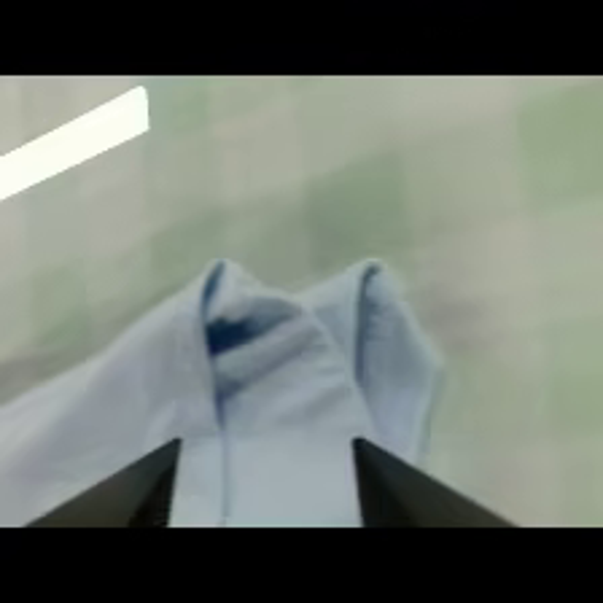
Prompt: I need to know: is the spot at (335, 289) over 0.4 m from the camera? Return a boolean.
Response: False

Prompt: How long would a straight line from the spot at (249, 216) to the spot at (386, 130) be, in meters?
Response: Close to 0.064 m.

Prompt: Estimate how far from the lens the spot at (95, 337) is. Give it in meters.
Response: Somewhere near 0.292 m.

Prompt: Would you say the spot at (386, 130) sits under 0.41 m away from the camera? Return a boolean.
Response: True

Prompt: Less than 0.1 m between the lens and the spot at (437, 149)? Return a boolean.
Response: False

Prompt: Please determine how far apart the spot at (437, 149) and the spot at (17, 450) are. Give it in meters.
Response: That's roughly 0.241 m.

